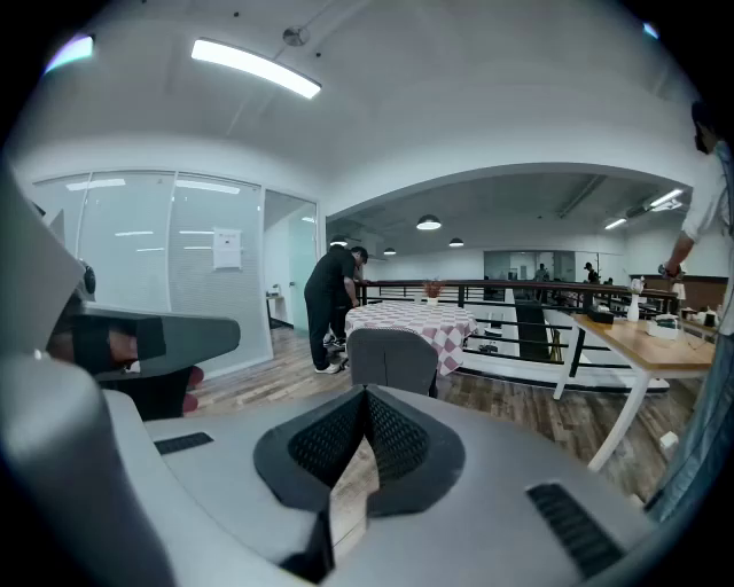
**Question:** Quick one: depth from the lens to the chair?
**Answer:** Roughly 0.71 metres from the viewpoint.

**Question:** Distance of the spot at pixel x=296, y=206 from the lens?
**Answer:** I'd say 2.58 metres.

